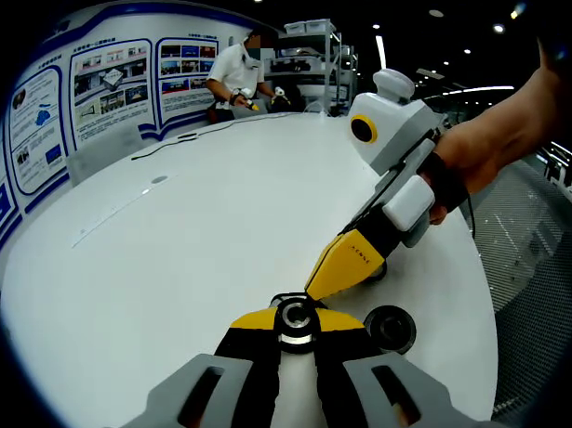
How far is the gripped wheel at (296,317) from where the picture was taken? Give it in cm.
Looks like 12.6 cm.
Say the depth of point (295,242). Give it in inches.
It's roughly 8.2 in from the lens.
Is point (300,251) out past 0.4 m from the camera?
nope
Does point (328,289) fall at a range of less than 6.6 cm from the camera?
nope
